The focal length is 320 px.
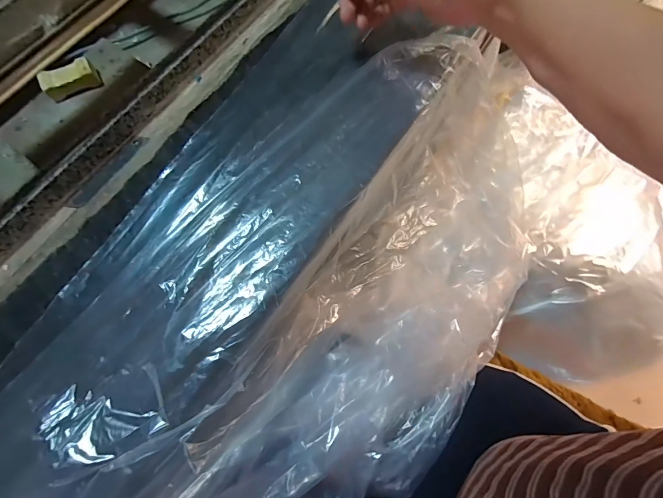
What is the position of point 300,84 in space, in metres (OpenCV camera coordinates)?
(-0.035, -0.182, 0.355)

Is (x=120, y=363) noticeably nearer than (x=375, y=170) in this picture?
Yes

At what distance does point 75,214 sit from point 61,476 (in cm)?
21.9

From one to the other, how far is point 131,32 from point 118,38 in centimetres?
1.7

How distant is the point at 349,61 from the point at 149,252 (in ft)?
0.957

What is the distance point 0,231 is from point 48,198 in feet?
0.148

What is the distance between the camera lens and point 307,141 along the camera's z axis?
333mm

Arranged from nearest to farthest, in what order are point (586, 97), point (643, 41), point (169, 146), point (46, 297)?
point (643, 41)
point (586, 97)
point (46, 297)
point (169, 146)

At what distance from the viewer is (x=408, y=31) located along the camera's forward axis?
37.3 cm

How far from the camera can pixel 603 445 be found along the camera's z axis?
0.663 feet

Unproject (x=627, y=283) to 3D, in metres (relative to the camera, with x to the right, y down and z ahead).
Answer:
(0.597, 0.069, 0.648)

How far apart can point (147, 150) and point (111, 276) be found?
0.439ft

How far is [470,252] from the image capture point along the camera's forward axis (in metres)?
0.612

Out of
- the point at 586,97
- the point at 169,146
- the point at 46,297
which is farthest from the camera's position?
the point at 169,146

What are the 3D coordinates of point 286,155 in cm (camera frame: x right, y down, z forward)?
(-4.5, -9.4, 32.5)

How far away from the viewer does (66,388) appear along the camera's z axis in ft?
0.837

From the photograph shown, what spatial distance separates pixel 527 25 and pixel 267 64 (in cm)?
25.0

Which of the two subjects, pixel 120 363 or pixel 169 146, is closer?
pixel 120 363

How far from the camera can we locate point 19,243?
0.994 ft

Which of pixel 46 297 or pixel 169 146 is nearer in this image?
pixel 46 297

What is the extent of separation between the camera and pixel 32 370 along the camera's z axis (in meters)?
0.264

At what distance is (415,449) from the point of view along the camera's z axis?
13.90 inches

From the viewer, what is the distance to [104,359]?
264 mm
